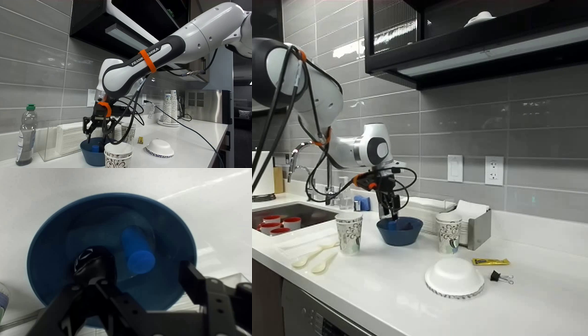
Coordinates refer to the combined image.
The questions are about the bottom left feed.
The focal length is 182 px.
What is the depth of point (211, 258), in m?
0.277
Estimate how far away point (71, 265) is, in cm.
23.9
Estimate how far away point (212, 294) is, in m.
0.102
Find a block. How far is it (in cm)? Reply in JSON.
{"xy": [140, 256], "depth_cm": 18.9}
